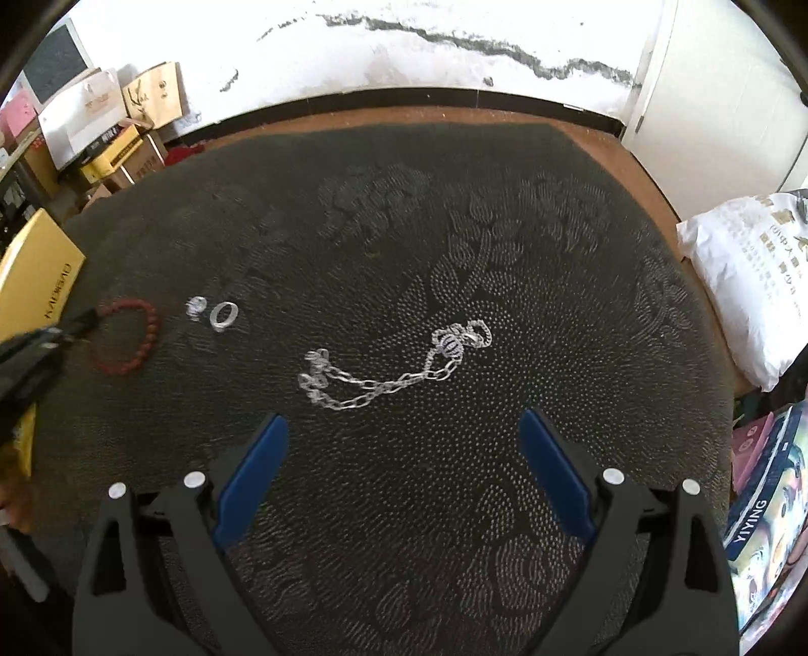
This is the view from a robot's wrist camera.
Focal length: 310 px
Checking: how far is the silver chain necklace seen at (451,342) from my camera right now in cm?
about 17 cm

